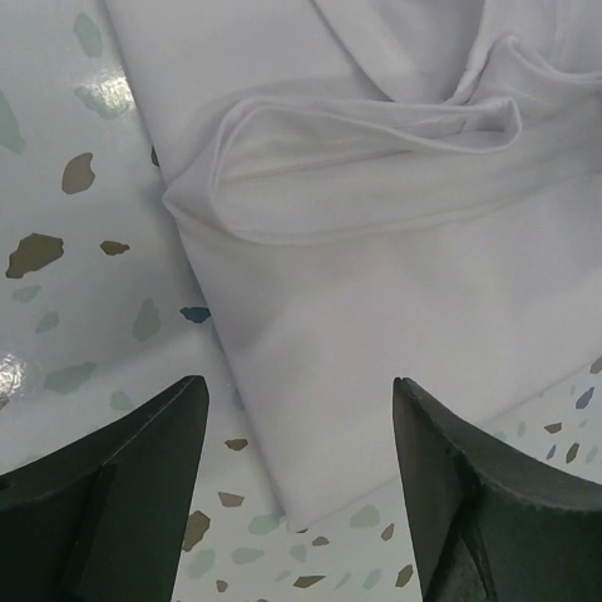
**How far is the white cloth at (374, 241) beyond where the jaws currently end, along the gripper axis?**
3.2 inches

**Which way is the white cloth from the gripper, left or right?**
Right

